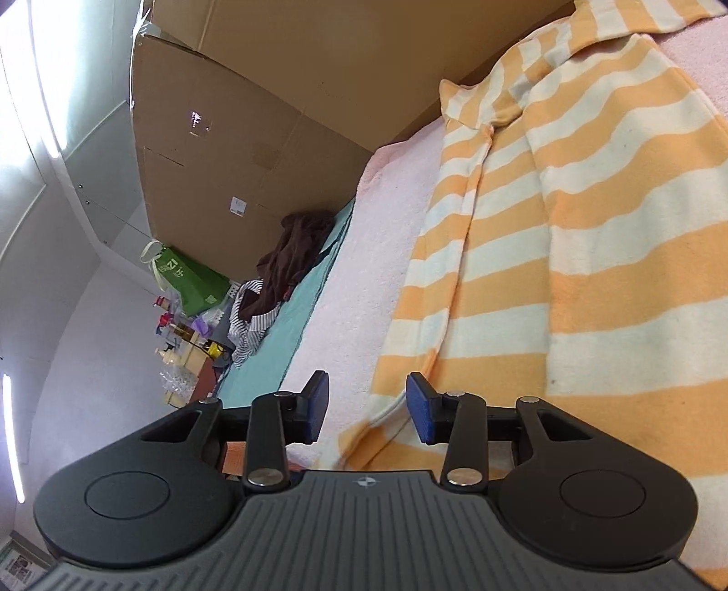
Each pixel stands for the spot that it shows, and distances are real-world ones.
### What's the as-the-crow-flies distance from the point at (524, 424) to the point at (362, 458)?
11.7 cm.

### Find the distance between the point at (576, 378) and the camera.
9.9 cm.

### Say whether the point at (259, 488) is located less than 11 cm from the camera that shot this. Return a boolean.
True

